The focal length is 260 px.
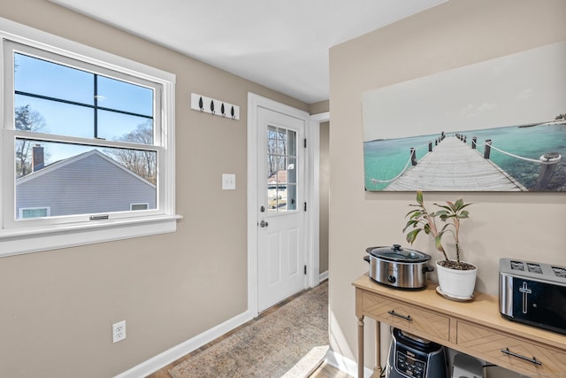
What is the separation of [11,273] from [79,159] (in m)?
0.68

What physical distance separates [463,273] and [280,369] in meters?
1.41

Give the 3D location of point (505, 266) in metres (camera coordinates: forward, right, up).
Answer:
(1.16, 0.98, -0.34)

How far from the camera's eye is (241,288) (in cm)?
251

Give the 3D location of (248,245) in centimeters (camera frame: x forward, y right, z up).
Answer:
(257, -33, -55)

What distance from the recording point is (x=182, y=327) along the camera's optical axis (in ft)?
6.76

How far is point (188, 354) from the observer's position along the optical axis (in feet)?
6.74

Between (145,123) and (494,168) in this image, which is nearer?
(494,168)

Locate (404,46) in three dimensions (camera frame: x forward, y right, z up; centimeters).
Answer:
(161, 74, 87)

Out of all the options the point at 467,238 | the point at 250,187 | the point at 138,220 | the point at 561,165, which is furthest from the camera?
the point at 250,187

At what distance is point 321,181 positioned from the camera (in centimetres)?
347

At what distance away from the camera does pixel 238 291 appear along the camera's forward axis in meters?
2.48

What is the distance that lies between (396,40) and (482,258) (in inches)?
53.2

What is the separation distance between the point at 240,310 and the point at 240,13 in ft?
7.82

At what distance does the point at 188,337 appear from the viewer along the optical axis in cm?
210

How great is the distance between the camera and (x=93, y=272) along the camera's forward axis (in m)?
1.62

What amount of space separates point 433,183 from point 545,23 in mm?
858

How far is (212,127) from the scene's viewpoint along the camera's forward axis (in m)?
2.25

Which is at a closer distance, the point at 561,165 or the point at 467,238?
the point at 561,165

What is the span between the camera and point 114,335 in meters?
1.70

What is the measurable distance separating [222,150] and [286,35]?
1.05m

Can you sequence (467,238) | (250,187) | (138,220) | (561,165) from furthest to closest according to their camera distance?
(250,187) → (138,220) → (467,238) → (561,165)

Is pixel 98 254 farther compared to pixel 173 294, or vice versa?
pixel 173 294
